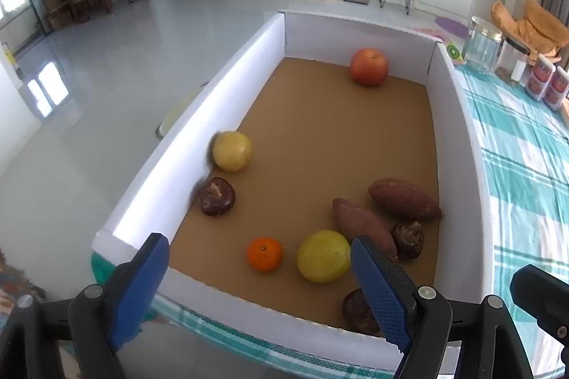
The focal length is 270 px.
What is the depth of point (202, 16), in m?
2.134
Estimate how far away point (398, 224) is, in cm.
23.7
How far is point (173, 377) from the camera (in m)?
0.613
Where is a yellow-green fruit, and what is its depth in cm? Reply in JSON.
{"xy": [323, 256], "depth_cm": 20.7}
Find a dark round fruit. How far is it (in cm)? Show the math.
Position in the image: (217, 197)
Opposite edges: (201, 211), (229, 183)
Size in pixels = √((229 − 201)² + (211 − 183)²) = 40 px
True size ≈ 4.0 cm
Distance = focal length × true size ÷ size in pixels = 270 × 4.0 ÷ 40 = 27.0 cm
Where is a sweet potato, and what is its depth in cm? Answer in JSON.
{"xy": [365, 227], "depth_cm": 22.2}
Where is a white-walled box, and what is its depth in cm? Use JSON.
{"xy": [455, 139], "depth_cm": 24.7}
